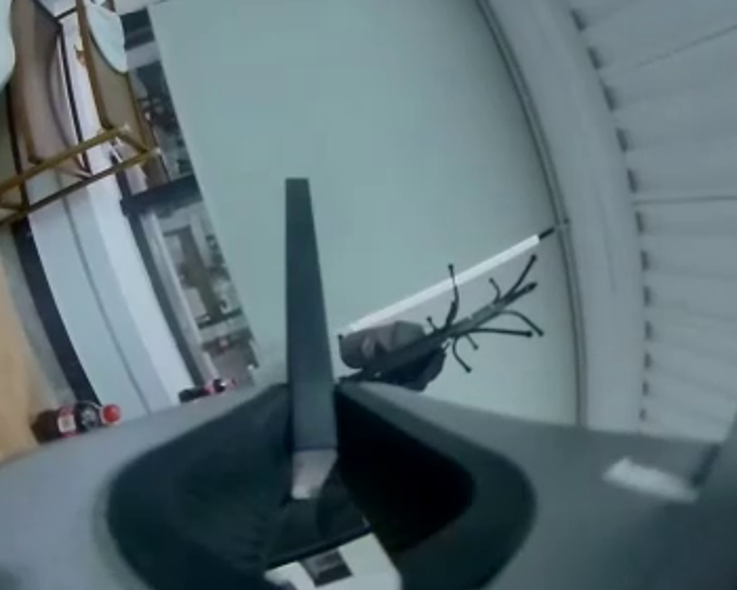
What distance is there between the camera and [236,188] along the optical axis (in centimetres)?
112.0

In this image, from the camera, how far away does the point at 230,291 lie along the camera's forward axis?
133.6 centimetres

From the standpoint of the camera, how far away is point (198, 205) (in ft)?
3.930

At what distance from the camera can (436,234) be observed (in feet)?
4.816

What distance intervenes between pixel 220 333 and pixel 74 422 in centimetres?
103.7

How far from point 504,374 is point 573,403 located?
823 mm

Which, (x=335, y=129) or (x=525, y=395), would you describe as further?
(x=525, y=395)

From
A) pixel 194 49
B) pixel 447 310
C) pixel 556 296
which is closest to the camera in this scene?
pixel 194 49

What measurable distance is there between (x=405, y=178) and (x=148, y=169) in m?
1.156

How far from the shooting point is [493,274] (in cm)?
163.0

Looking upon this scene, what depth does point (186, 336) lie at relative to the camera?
1267 millimetres

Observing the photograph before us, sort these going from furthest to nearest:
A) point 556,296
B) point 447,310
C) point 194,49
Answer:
point 556,296, point 447,310, point 194,49

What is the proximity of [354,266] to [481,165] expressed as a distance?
0.818m

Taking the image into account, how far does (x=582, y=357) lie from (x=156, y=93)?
2.893 m

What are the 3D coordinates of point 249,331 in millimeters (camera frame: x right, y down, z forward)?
(-484, 165, 1264)

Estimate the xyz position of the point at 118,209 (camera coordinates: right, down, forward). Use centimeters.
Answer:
(-98.4, -30.8, 98.0)

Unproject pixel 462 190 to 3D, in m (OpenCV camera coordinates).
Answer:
(0.461, -0.484, 1.474)

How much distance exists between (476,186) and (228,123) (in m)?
1.191

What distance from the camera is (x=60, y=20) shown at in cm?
48.6

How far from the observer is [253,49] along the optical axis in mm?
1011

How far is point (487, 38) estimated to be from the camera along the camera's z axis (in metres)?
1.385

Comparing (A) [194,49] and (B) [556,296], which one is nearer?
(A) [194,49]

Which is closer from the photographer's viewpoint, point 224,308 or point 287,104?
point 287,104
